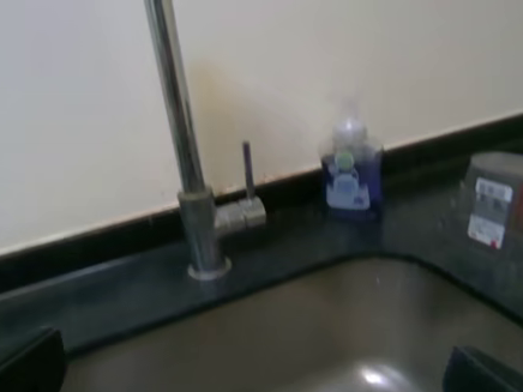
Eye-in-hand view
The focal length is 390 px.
What is the depth gap between the gripper fingertips and the tap, along the approach direction only?
Answer: Around 302 mm
Does the tap appear on the right-hand side relative to the gripper? Reply YES or NO.
Answer: NO
